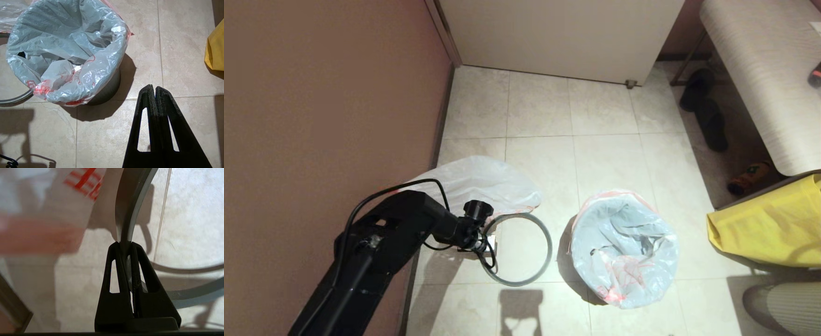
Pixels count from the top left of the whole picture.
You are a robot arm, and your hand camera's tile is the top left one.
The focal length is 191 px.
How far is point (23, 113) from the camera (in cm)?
66.7
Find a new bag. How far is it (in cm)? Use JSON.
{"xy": [67, 51], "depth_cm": 54.9}
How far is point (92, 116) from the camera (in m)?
0.665
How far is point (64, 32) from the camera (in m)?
0.538
